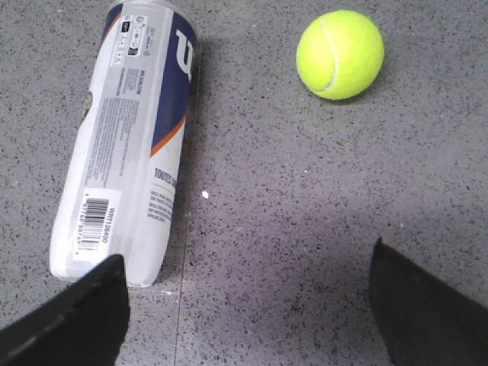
Estimate how far from the lens the can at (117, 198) is.
About 0.236 m

Which way is the can from the fingertips, left or right, and how far?
0.081 m left

